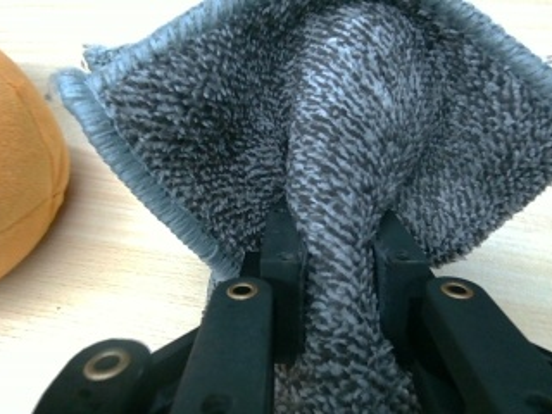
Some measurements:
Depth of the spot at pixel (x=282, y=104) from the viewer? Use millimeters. approx. 97 mm
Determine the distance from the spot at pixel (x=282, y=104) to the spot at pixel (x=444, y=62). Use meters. approx. 0.04 m
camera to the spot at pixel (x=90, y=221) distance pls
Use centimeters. approx. 18 cm
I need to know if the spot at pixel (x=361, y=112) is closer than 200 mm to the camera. yes
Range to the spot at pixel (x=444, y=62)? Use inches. approx. 4 in
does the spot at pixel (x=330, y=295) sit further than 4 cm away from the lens yes
